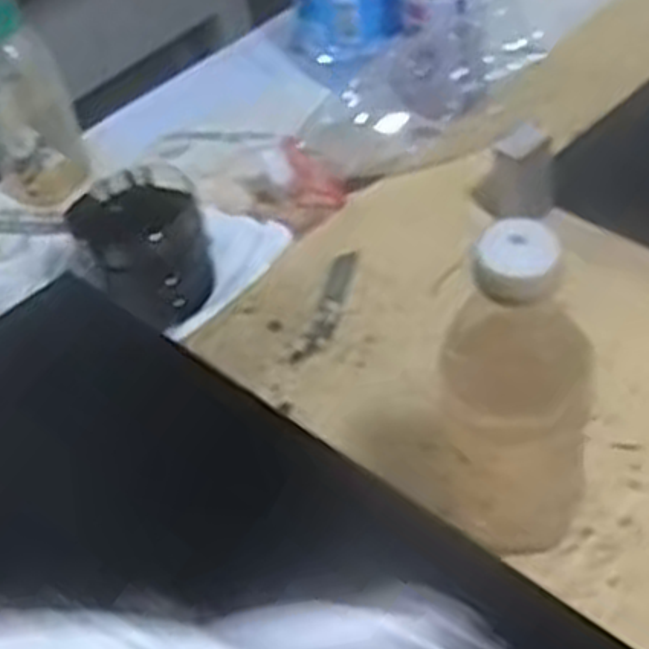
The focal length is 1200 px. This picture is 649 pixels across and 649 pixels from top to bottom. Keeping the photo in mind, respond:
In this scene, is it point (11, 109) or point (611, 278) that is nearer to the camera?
point (611, 278)

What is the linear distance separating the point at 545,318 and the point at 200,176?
0.503m

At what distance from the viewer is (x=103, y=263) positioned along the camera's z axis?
84.4 cm

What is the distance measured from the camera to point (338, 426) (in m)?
0.765

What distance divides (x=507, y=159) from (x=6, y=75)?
404 millimetres

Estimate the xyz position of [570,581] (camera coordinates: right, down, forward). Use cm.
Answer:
(13.6, 14.1, 66.2)

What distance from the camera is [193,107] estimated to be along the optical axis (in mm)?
1104

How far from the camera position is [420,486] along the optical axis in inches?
28.44

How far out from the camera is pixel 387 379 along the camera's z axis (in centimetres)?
78.0

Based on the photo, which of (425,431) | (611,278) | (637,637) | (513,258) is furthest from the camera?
(611,278)

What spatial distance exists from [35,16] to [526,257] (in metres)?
1.690

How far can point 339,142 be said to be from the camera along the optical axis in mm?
968

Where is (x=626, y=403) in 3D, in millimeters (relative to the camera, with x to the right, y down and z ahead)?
(188, 49, 742)

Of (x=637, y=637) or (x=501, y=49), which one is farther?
(x=501, y=49)

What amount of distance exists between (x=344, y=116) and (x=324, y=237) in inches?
4.44

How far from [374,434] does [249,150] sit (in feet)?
1.161

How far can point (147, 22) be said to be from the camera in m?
2.271

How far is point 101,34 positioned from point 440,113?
4.501ft

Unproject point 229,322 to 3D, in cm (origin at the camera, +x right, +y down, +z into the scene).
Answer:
(-6.6, -0.1, 83.9)

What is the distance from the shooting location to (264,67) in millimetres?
1091

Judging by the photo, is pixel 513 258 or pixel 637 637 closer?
pixel 513 258

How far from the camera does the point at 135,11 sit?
223.2 centimetres

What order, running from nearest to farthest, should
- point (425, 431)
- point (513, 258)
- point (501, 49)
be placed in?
point (513, 258), point (425, 431), point (501, 49)
